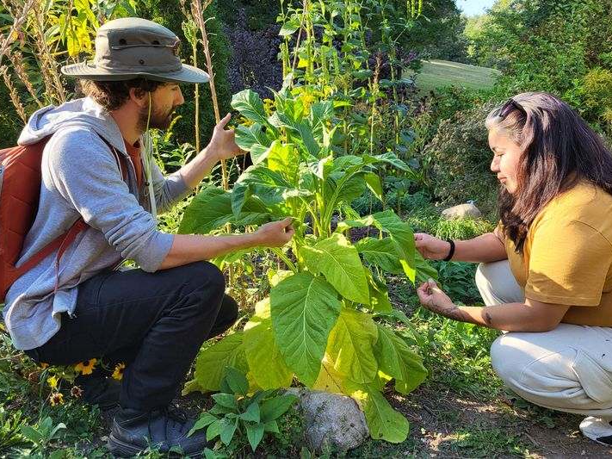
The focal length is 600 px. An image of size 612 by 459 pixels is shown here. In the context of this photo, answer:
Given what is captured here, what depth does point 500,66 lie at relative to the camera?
38.8ft

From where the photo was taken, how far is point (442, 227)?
4.62 m

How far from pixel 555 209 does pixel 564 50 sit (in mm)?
8367

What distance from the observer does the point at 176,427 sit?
232 centimetres

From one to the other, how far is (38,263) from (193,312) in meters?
0.59

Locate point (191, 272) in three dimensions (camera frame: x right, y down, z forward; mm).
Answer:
(-415, 156, 2185)

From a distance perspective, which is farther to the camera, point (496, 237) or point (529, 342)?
point (496, 237)

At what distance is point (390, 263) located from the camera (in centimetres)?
238

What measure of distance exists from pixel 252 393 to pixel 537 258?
1.28 metres

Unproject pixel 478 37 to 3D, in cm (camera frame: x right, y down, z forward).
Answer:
(548, -611, 1904)

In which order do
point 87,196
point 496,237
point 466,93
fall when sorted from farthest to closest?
point 466,93
point 496,237
point 87,196

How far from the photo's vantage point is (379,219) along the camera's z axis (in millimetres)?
2323

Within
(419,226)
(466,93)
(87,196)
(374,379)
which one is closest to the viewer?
(87,196)

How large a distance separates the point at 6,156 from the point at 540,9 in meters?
12.9

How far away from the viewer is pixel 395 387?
2611 mm

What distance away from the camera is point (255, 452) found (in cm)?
230

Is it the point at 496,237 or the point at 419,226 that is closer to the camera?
the point at 496,237

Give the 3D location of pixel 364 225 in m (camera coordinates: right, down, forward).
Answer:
(0.23, -0.02, 2.31)

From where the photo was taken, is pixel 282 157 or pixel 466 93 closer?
pixel 282 157

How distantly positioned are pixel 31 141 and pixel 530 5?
42.7 ft

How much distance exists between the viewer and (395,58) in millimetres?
5132

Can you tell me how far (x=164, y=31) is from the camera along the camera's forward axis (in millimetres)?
2202

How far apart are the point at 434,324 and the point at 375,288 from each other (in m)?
1.05
